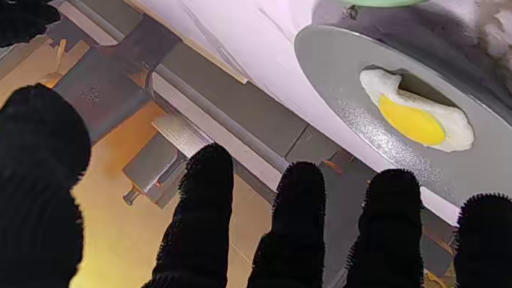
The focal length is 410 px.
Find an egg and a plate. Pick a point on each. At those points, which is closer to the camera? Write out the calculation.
Egg: at (432, 123), depth ≈ 23.1 cm
Plate: at (508, 165), depth ≈ 20.3 cm
Comparison: 20.3 < 23.1
Answer: plate
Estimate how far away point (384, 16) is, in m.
0.193
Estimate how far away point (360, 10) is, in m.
0.206
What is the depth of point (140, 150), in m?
0.699
